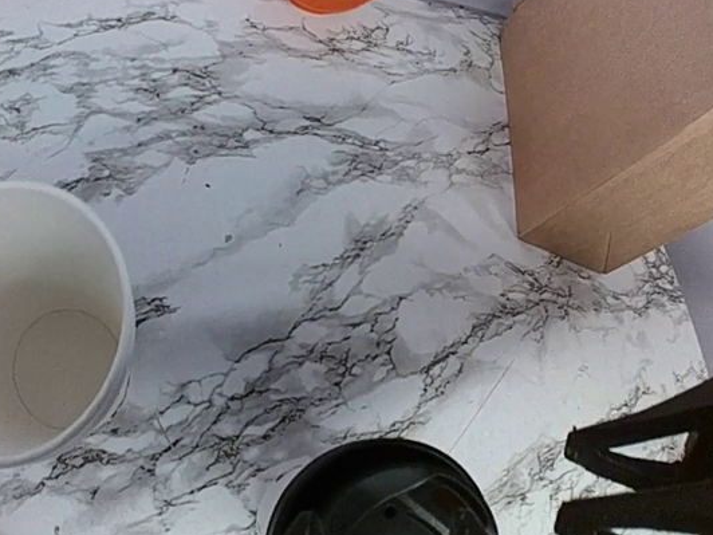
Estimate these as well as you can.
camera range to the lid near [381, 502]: 12.6 cm
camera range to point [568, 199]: 32.1 cm
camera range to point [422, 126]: 38.2 cm
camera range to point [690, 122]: 21.8 cm
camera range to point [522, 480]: 28.8 cm
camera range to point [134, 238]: 25.3 cm
